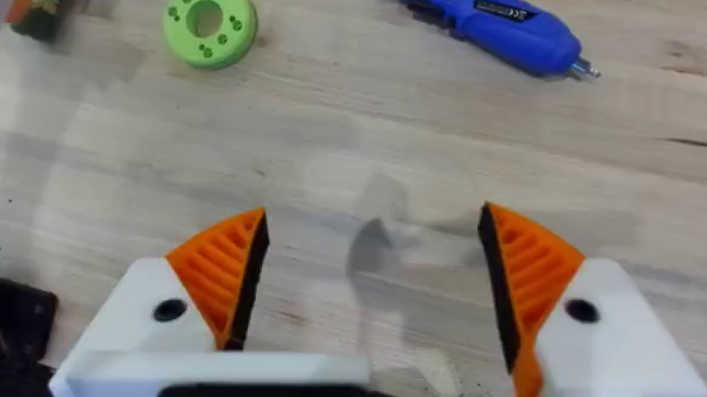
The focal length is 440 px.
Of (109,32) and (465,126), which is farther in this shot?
(109,32)

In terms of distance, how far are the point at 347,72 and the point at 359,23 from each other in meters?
0.049

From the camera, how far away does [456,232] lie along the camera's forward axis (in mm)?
396

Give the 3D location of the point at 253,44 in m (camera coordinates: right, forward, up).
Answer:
(-0.100, 0.435, 0.153)

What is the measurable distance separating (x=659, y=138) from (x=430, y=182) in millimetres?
201

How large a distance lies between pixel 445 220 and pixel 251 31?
0.260m

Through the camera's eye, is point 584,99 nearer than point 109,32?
Yes

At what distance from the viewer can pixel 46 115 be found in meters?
0.469

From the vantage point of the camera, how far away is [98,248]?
1.486ft

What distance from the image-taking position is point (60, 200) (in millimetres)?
462

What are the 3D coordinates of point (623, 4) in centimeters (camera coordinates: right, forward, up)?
(24.1, 38.1, 17.3)

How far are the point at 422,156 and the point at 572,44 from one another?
0.497ft

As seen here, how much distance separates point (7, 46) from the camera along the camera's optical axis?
0.480 m

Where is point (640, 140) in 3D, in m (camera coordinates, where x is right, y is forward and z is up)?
(0.250, 0.374, 0.051)

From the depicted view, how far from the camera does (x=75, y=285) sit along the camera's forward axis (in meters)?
0.456

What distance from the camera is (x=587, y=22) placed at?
385 mm

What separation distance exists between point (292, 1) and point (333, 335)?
326mm

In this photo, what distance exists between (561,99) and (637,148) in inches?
3.01

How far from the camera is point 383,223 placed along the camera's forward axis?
16.02 inches

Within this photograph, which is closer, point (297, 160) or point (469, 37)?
point (469, 37)

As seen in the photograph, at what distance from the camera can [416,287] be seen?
40.0 cm
